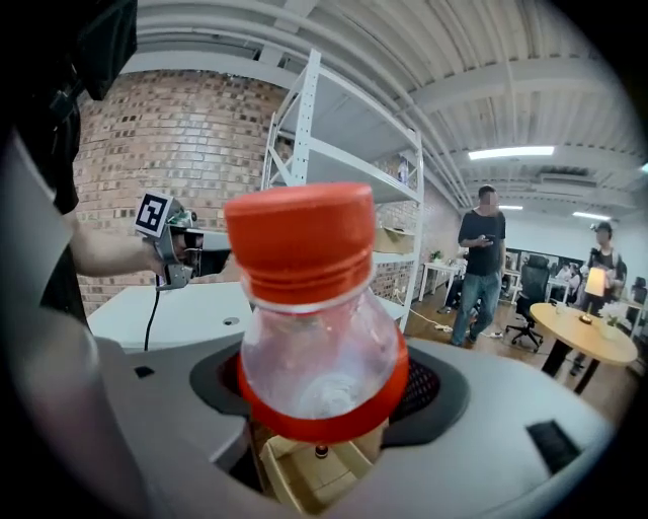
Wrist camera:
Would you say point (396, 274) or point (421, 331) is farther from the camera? point (396, 274)
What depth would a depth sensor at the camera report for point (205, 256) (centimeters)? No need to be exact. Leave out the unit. 22
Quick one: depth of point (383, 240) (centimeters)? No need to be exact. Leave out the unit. 79
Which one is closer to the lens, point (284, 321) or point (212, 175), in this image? point (284, 321)
